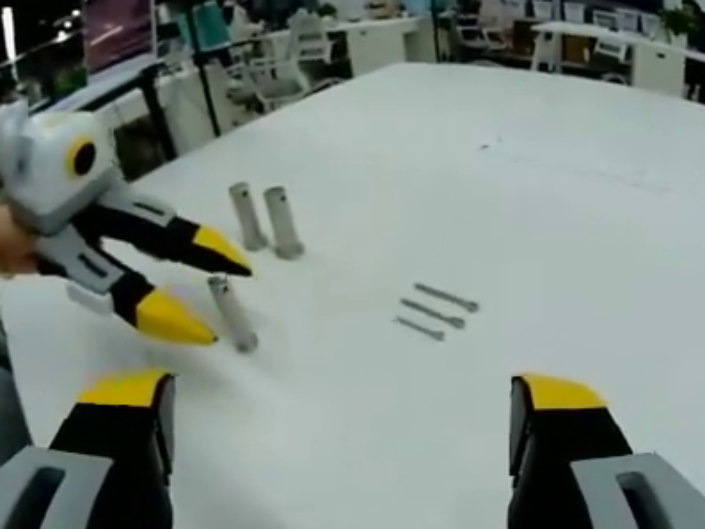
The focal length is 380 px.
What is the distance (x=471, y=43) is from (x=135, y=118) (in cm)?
405.8

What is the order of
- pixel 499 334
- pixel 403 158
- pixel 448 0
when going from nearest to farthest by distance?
pixel 499 334 < pixel 403 158 < pixel 448 0

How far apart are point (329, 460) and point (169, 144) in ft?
3.03

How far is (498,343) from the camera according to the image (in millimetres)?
238

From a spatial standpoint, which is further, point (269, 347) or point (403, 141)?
point (403, 141)

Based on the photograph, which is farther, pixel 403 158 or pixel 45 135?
pixel 403 158

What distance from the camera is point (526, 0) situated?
374.4 centimetres

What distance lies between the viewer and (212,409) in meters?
0.22

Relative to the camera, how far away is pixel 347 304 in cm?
28.8

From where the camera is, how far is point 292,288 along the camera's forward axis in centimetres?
30.9

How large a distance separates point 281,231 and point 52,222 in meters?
0.19

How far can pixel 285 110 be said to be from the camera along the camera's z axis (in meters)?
0.76

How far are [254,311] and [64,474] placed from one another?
25.3 cm

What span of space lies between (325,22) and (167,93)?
2.69m

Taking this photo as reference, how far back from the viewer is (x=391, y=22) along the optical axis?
3.13m

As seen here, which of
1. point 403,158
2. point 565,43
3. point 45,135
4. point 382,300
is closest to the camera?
point 45,135

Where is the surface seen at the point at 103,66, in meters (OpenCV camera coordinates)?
(-0.592, -0.454, 0.658)

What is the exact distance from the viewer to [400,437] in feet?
0.65

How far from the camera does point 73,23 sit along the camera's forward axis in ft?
11.31

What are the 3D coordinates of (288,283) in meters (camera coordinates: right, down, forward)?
(-0.054, 0.016, 0.316)

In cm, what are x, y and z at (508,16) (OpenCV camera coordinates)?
(218.4, -322.5, 393.5)

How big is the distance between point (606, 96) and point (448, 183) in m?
0.58

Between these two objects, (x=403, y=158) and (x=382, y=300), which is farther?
(x=403, y=158)
